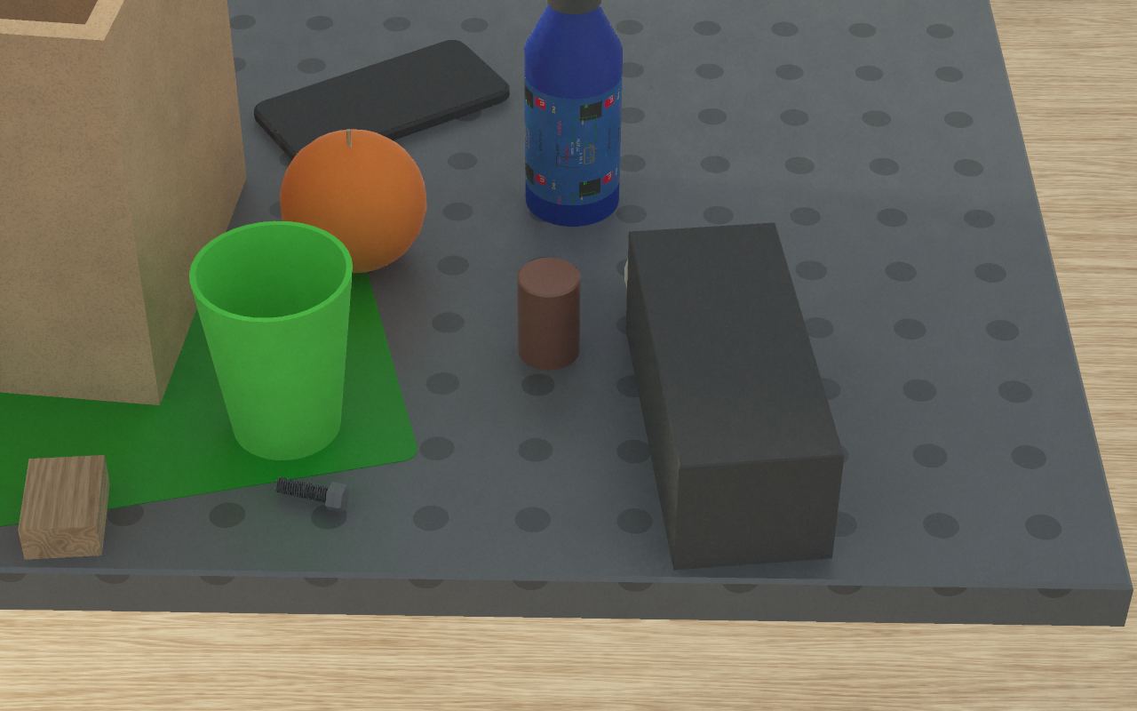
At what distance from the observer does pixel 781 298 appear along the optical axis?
1100mm

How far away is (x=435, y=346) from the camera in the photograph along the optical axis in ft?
3.857

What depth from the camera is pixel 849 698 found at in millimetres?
2163

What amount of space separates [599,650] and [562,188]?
104.4 cm

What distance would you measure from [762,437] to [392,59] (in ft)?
1.504

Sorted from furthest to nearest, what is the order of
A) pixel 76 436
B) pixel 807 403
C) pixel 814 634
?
1. pixel 814 634
2. pixel 76 436
3. pixel 807 403

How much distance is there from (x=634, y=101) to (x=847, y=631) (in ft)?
3.305

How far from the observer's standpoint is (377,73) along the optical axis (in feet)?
4.459

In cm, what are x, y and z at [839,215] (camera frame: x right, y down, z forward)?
(15.5, -8.0, 126.5)

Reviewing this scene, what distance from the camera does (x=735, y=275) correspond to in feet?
3.652

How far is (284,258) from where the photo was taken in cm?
110.1

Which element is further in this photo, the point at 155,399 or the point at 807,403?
the point at 155,399

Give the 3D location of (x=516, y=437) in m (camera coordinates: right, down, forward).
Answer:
(-0.026, 0.042, 1.122)

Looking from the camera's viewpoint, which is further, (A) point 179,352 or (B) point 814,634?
(B) point 814,634

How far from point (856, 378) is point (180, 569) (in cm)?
36.3

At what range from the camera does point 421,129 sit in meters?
1.324

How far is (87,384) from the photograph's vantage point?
1.134 m

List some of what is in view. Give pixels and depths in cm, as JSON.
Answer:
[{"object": "cup", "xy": [282, 355], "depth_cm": 105.1}, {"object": "phone", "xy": [385, 97], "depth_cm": 133.9}]
